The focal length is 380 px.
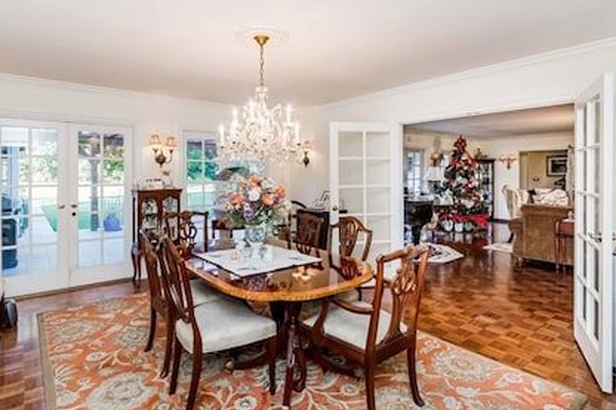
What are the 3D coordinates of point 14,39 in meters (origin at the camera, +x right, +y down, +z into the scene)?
(-2.27, -1.28, 2.66)

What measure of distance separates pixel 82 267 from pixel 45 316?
39.6 inches

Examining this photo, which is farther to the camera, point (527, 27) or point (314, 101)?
point (314, 101)

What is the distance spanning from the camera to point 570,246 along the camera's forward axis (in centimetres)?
535

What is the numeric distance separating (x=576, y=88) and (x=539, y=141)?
7.40 m

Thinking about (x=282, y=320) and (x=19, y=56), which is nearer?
(x=282, y=320)

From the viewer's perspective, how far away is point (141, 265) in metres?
4.81

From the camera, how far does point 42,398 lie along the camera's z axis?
2282 millimetres

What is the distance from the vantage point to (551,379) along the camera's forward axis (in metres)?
2.71

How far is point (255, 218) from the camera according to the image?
2.68m

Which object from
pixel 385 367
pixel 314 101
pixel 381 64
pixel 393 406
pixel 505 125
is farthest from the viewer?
pixel 505 125

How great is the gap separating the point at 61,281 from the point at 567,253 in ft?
20.9

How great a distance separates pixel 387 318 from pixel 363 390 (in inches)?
17.8

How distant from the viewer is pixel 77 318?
3422 mm

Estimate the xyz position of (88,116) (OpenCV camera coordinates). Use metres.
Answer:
(-2.59, -1.05, 4.20)

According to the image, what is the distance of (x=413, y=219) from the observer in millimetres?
7335

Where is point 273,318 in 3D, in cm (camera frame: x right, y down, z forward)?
(-24, 73, 255)

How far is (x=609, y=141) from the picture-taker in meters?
2.40

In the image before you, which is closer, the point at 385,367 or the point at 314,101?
the point at 385,367

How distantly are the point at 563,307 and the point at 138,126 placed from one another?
5.08 m

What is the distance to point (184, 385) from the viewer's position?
2.45 meters

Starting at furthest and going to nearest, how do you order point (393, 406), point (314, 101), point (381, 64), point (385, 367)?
point (314, 101) → point (381, 64) → point (385, 367) → point (393, 406)

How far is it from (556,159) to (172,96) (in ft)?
30.8
